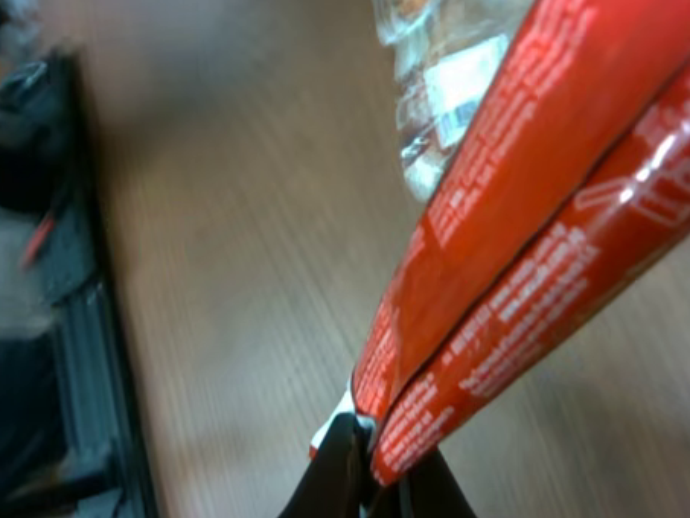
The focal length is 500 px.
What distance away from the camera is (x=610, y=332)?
237mm

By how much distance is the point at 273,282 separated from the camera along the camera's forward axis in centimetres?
35.2

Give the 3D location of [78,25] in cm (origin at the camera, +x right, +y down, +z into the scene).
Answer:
(-27.9, -24.6, 54.1)

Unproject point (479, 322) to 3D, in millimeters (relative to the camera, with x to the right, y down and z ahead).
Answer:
(17, 8, 60)

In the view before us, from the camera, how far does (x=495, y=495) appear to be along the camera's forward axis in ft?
0.831

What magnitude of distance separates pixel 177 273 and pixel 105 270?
0.250 feet

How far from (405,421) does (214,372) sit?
1.047 feet

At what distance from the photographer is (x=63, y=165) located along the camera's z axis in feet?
1.486

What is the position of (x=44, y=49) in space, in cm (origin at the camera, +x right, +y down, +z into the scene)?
(-32.8, -23.0, 56.8)

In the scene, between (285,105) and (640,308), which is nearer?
(640,308)

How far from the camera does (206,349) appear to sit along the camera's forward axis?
374mm

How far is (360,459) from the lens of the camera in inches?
3.14

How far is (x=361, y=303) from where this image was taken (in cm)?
31.3

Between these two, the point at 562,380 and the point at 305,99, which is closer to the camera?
the point at 562,380

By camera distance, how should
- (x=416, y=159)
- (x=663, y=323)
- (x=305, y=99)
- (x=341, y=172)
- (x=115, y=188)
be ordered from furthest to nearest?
(x=115, y=188) > (x=305, y=99) > (x=341, y=172) > (x=416, y=159) > (x=663, y=323)

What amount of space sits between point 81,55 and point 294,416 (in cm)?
44.0

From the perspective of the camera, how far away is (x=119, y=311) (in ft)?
1.408

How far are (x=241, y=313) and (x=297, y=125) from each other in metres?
0.142

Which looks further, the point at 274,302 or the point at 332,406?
the point at 274,302

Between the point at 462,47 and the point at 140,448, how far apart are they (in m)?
0.362

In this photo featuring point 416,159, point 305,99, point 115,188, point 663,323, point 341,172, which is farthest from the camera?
point 115,188

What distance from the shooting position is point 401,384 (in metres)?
0.073

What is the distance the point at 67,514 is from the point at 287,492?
0.174m
